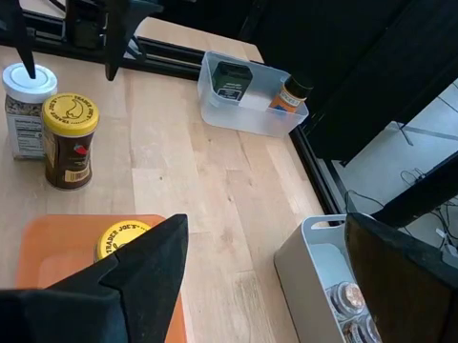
Sorting items by how far they are from the camera, farthest first, does the yellow-lidded jar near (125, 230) come after the dark lid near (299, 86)?
[A] yes [B] no
A
In the camera's image, would moving the yellow-lidded jar straight to the right head it toward the dark lid?
[A] no [B] yes
B
Scrolling through this picture from its upper end, which of the dark lid or the yellow-lidded jar do you come across first?
[A] the dark lid [B] the yellow-lidded jar
A
Which way should the gripper drift, right or left, to steer clear of the yellow-lidded jar?
[A] left [B] right
B
Would a rightward sideways sweep of the gripper, in the camera's view, be the direction that could clip the dark lid?
[A] yes [B] no
A
Which is nearer to bumping into the top border of the picture: the yellow-lidded jar or the dark lid?
[A] the yellow-lidded jar [B] the dark lid
B
